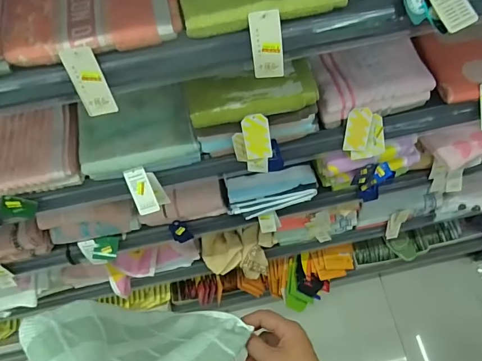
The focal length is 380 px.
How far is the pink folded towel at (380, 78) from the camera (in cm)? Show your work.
Edges: (317, 104), (433, 77)
Physical size ≈ 20.1 cm
Apparent size = √((433 - 317)² + (104 - 77)²) = 119 px
Depth = focal length × physical size / apparent size = 380 × 20.1 / 119 = 64.2 cm
